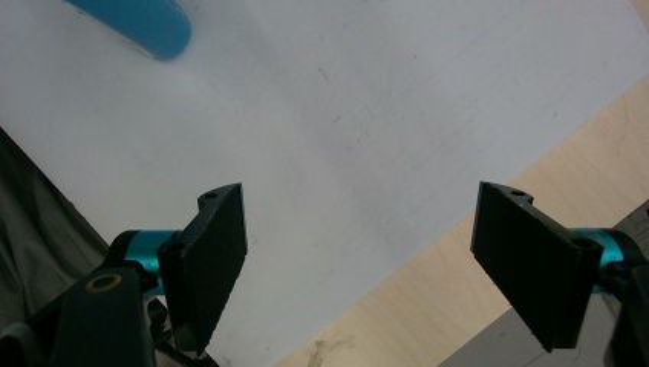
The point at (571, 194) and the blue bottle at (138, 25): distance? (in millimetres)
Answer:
approximately 391 mm
